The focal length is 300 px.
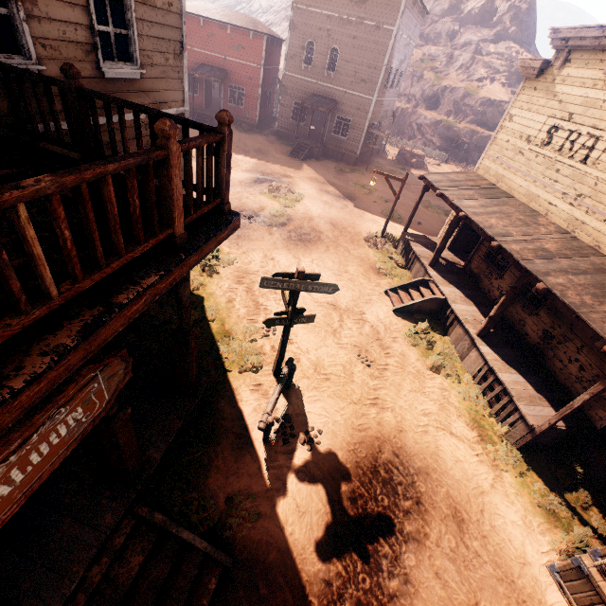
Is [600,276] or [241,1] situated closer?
[600,276]

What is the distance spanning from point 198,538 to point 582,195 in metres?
12.5

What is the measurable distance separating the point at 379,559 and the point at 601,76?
44.2ft

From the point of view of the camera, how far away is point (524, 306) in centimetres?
1010

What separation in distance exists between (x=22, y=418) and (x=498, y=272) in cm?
1319

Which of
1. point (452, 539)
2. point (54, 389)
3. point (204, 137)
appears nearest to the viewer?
point (204, 137)

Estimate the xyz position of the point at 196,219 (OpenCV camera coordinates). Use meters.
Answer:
(-1.27, -1.00, 3.60)

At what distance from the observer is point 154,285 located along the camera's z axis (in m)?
2.73

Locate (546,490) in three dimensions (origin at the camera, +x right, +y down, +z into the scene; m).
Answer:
(5.77, 4.45, 7.17)

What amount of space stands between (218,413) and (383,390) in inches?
175

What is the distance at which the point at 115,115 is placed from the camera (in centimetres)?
551

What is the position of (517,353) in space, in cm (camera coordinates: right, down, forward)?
(660, 156, 932)

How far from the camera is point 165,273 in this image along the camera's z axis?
2766mm

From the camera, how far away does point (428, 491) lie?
6602 millimetres

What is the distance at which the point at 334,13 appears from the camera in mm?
21359

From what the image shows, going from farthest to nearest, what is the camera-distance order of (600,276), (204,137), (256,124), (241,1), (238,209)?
(241,1), (256,124), (238,209), (600,276), (204,137)

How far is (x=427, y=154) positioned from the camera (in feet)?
117

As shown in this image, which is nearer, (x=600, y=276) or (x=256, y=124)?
(x=600, y=276)

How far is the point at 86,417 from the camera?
2.44 metres

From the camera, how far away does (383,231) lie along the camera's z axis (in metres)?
16.1

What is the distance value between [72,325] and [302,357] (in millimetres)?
6946

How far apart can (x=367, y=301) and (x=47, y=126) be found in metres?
9.80

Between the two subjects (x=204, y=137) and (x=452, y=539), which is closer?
(x=204, y=137)
